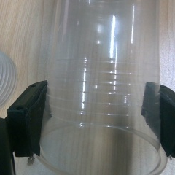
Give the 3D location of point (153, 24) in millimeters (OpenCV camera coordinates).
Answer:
(61, -59, 149)

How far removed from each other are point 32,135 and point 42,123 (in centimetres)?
1.6

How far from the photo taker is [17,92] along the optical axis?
16.5cm

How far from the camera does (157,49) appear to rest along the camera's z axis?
0.149 metres

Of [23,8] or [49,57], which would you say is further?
[23,8]

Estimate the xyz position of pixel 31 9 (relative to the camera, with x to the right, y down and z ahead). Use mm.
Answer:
(-67, -95, 188)

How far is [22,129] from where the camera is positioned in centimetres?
7.2

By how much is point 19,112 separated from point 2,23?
168 millimetres

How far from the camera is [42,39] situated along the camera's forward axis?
17.5 cm

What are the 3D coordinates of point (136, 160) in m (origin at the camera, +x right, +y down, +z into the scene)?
(0.033, 0.048, 0.106)

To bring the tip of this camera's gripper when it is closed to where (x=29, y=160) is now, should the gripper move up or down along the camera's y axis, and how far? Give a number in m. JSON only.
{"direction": "down", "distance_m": 0.061}

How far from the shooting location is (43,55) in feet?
0.558

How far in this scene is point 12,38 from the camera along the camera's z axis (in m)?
0.183

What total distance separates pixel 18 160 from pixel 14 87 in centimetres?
7.3

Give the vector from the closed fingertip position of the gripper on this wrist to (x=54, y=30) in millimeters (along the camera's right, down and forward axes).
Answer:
(-42, -70, 61)

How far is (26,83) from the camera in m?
0.166

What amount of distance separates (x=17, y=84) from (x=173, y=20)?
0.170m

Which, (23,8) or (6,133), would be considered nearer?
(6,133)

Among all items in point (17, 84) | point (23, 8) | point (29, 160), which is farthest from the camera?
point (23, 8)

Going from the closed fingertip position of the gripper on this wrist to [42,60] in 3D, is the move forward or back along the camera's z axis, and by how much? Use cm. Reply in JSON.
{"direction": "forward", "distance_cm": 5.5}

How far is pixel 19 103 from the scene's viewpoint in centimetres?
7.5

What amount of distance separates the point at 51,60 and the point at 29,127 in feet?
0.344

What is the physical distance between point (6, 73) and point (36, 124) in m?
0.094

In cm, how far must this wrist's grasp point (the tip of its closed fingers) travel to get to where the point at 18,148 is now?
5.9

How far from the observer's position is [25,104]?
74mm

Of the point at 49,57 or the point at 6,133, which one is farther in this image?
the point at 49,57

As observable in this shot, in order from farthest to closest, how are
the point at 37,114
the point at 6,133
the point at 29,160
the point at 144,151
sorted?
the point at 29,160
the point at 144,151
the point at 37,114
the point at 6,133
